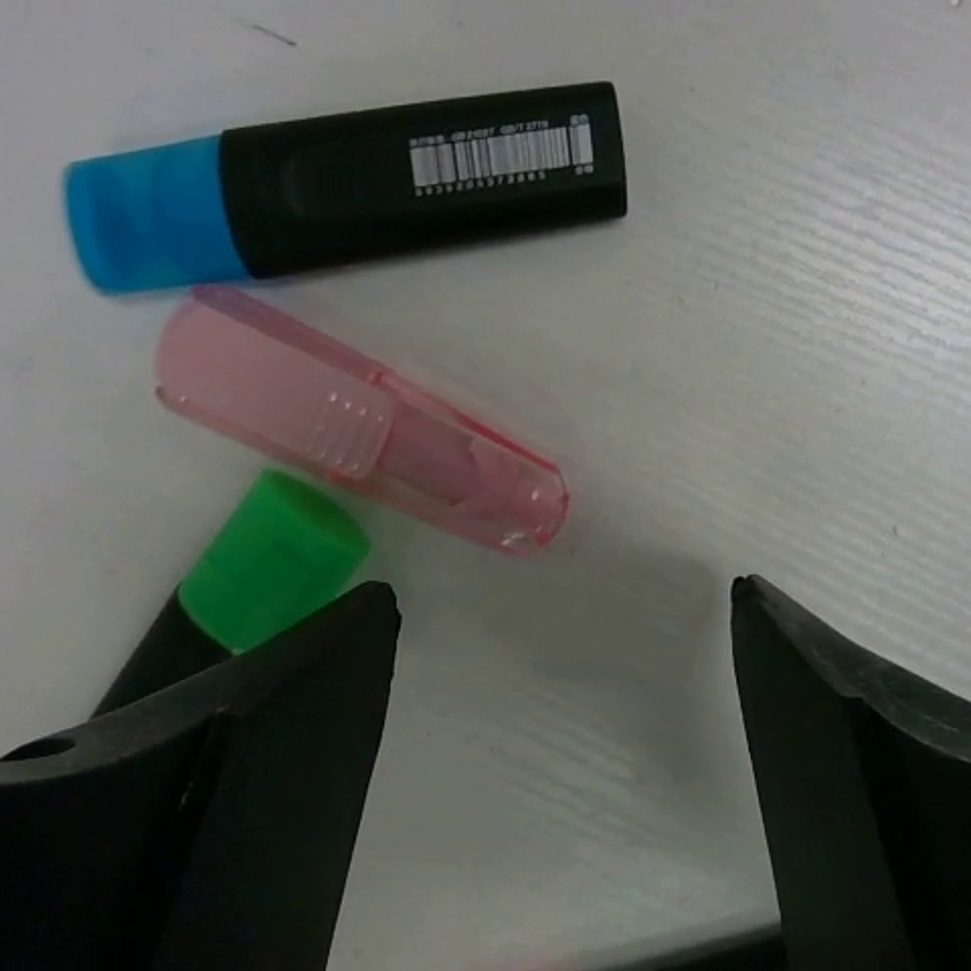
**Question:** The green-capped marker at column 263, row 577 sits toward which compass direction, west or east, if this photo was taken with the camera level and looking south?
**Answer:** east

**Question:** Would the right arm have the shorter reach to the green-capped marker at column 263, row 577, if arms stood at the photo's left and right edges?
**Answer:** no

